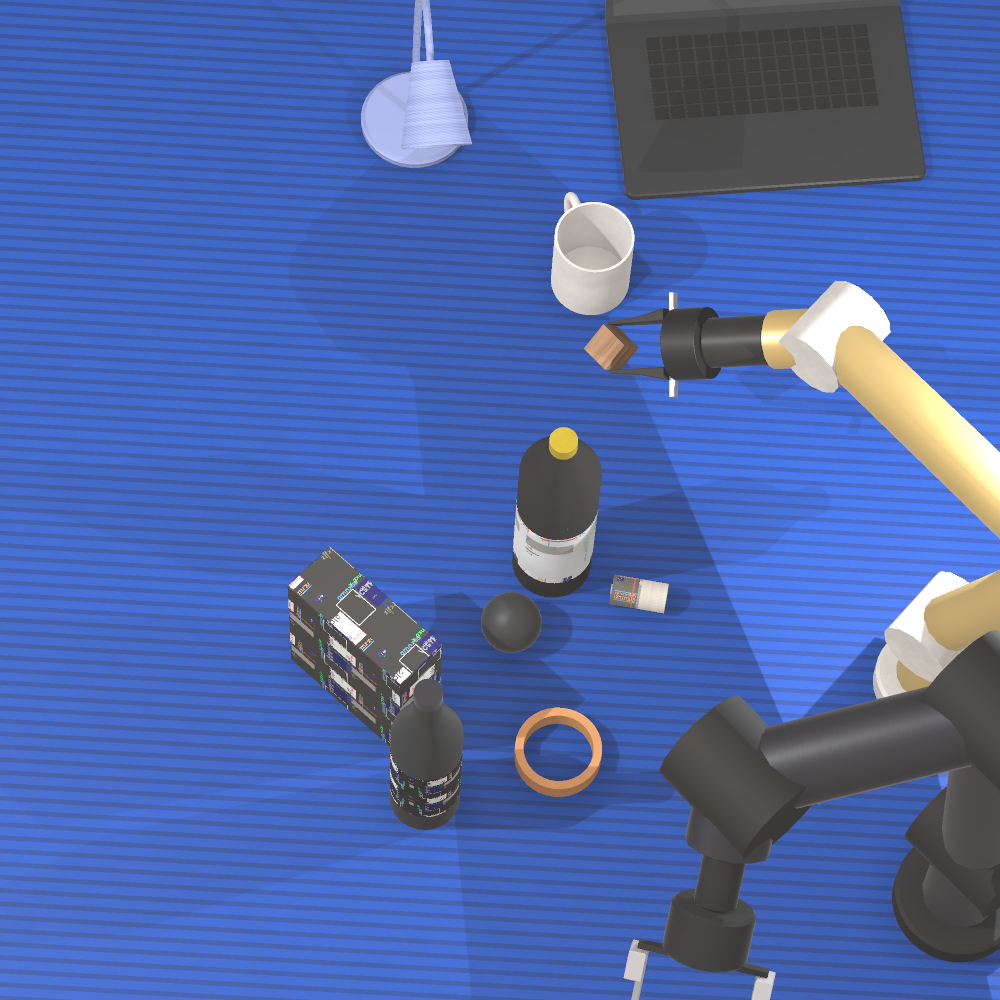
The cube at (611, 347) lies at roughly 4.3m from the camera.
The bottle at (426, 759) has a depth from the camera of 4.1m.
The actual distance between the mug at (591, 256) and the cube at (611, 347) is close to 0.3m.
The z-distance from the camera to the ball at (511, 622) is 4.3m.
